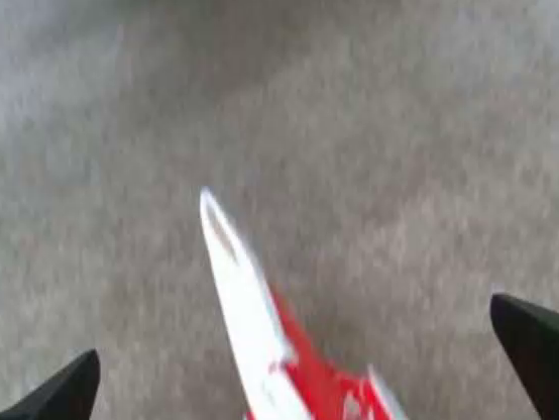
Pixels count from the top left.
Compare the depth of the spot at pixel (134,380) and the spot at pixel (345,184). Which is farther? Reply in plain English.
Answer: Between the spot at pixel (134,380) and the spot at pixel (345,184), the greater distance from the camera belongs to the spot at pixel (345,184).
the spot at pixel (251,148) vs the spot at pixel (284,27), which is further away
Reply in plain English.
Answer: Of the spot at pixel (251,148) and the spot at pixel (284,27), the more distant from the viewpoint is the spot at pixel (284,27).
Compare the depth of the spot at pixel (426,34) and the spot at pixel (265,203). Which is farther? Reply in plain English.
Answer: Of the two, the spot at pixel (426,34) and the spot at pixel (265,203), the farther is the spot at pixel (426,34).
I want to know how far the spot at pixel (134,380) is from the spot at pixel (233,137). Answer in centimetres. Reply in plain English.
Answer: distance from the spot at pixel (134,380) to the spot at pixel (233,137) is roughly 11.7cm
distance camera the spot at pixel (233,137)
Answer in centimetres. Reply in plain English.
Answer: The scene depth at the spot at pixel (233,137) is 28.5cm.
how far is it the spot at pixel (284,27) to the spot at pixel (345,184)
Answer in centimetres. Reply in plain English.
Answer: The spot at pixel (284,27) and the spot at pixel (345,184) are 10.7cm apart.
